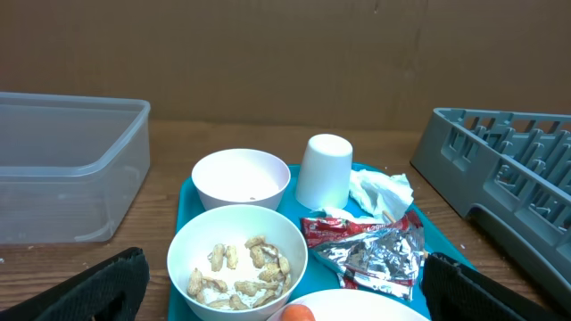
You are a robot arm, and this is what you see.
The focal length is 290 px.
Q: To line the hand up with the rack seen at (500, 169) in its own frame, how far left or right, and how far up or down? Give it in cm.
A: right by 26.7 centimeters, then down by 9.5 centimeters
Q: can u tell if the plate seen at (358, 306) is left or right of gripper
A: right
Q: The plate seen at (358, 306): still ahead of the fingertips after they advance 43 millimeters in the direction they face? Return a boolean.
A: true
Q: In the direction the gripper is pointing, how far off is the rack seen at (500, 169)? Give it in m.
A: 0.248 meters
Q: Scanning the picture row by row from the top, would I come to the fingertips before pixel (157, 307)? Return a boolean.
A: true
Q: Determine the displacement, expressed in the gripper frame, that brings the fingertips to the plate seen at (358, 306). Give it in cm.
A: right by 6.2 centimeters, then down by 14.7 centimeters, then forward by 9.6 centimeters
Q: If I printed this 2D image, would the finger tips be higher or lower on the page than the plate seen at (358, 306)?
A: higher
